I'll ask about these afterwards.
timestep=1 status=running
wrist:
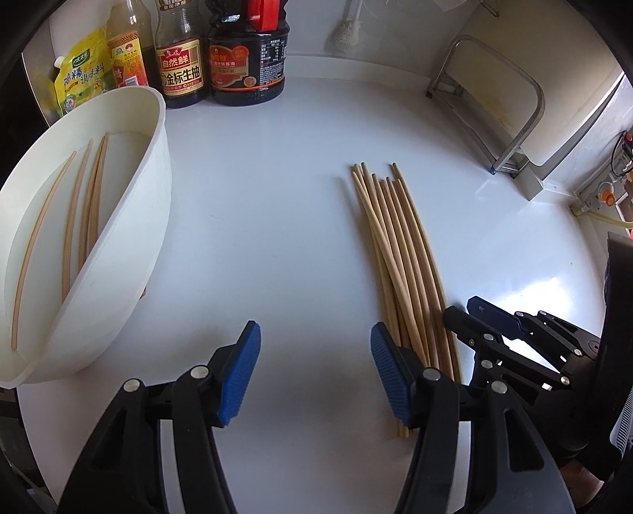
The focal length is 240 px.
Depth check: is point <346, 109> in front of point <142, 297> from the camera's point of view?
nope
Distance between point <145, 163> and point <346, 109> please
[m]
0.26m
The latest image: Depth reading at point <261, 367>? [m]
0.14m
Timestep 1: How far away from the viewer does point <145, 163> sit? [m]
0.09m
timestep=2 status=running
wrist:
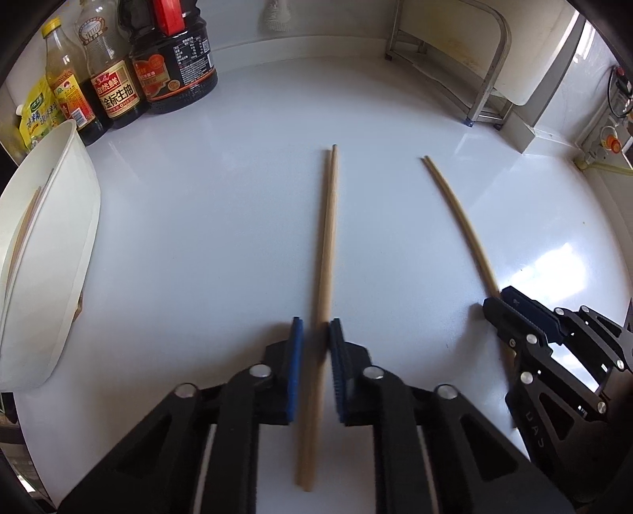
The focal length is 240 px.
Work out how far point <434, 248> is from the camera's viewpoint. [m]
0.15m
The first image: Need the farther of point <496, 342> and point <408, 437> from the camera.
point <408, 437>
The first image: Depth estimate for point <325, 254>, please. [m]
0.18m
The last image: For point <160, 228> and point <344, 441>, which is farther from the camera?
point <160, 228>
